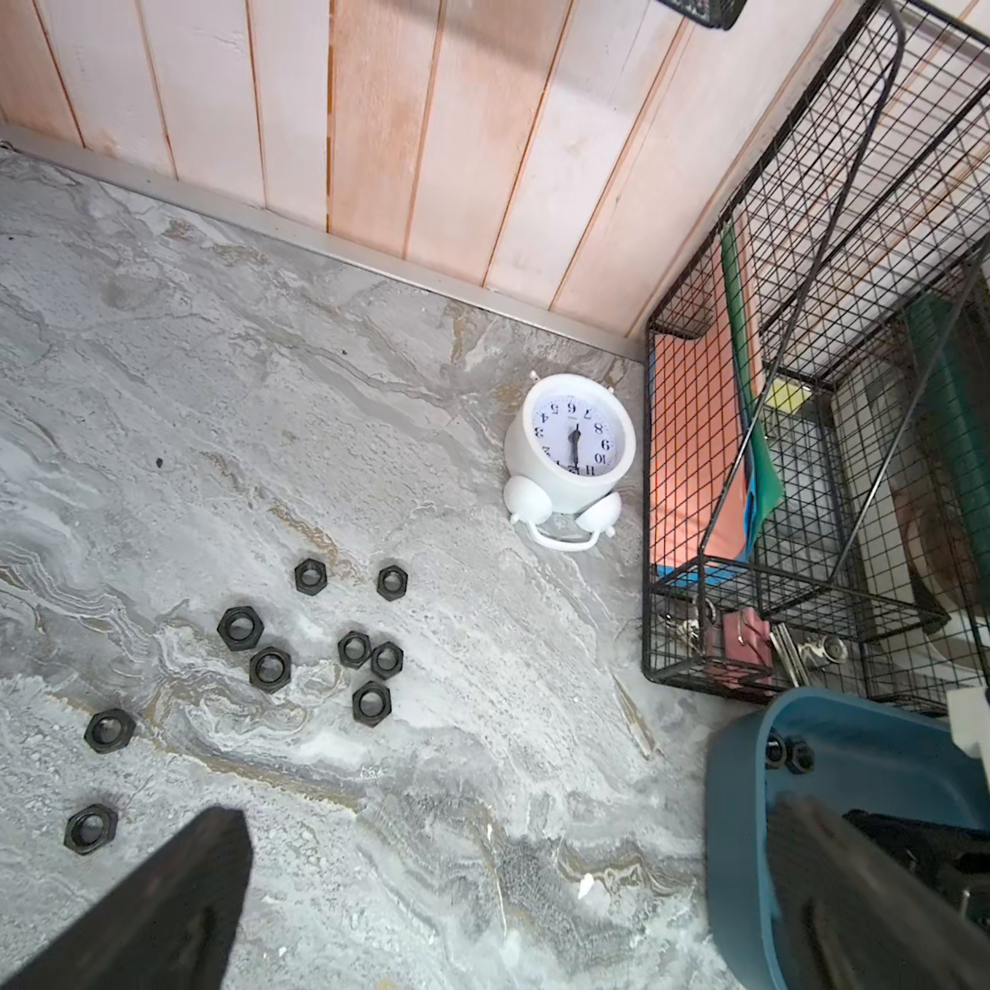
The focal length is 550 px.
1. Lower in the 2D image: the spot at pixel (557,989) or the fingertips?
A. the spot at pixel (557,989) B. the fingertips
A.
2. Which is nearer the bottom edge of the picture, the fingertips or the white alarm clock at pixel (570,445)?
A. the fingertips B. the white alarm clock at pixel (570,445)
A.
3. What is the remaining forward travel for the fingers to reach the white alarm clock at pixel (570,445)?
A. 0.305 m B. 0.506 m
A.
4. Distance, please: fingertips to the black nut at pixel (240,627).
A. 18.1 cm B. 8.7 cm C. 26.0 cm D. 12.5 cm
C.
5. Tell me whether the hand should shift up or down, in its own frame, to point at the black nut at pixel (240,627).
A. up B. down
B.
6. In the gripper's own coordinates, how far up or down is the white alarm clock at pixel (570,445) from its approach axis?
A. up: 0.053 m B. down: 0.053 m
B.
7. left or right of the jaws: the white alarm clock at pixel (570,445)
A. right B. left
A.
